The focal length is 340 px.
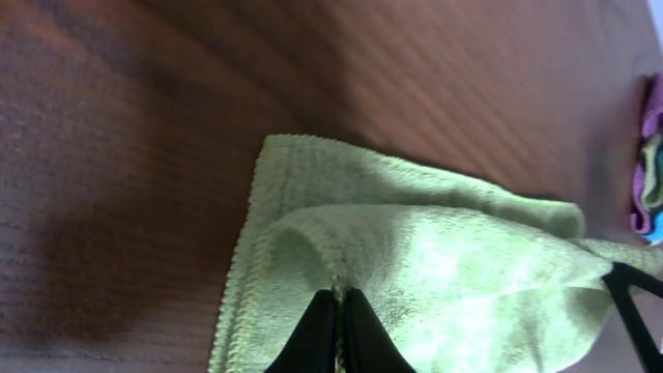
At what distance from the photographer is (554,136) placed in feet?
0.891

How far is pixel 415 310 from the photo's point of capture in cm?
16.1

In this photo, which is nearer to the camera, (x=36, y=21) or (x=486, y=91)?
(x=36, y=21)

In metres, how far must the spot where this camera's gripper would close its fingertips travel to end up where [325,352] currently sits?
0.033

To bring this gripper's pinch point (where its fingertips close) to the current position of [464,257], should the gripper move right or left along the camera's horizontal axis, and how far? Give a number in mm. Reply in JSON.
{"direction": "right", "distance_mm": 69}

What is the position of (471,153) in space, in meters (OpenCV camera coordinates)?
(0.082, -0.020, 0.199)

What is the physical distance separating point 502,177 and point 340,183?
14.1cm

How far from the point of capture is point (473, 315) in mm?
198

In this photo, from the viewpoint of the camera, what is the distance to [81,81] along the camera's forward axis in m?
0.085

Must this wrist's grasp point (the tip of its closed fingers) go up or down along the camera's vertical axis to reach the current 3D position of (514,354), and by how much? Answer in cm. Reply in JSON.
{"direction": "down", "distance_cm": 8.4}

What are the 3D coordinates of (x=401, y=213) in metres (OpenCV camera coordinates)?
(0.030, 0.012, 0.150)

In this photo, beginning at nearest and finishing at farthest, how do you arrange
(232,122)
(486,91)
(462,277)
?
(232,122) < (462,277) < (486,91)

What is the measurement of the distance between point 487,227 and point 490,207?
4.2 centimetres

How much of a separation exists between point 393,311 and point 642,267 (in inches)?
8.11

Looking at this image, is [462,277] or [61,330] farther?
[462,277]

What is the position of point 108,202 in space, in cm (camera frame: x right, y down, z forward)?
(-6.2, 0.4, 9.1)

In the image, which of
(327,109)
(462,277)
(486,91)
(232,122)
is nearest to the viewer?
(232,122)

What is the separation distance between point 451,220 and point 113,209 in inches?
5.48

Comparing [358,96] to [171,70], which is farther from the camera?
[358,96]

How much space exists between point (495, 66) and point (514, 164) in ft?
0.228

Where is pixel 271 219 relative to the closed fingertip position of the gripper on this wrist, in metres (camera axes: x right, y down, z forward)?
(-0.021, -0.022, 0.027)

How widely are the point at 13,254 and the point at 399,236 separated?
0.407 ft

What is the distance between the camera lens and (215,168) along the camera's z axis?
0.108 meters

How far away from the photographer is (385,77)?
0.150 m

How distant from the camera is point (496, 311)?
214 mm

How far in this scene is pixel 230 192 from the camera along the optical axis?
0.112 m

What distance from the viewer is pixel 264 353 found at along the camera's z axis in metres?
0.121
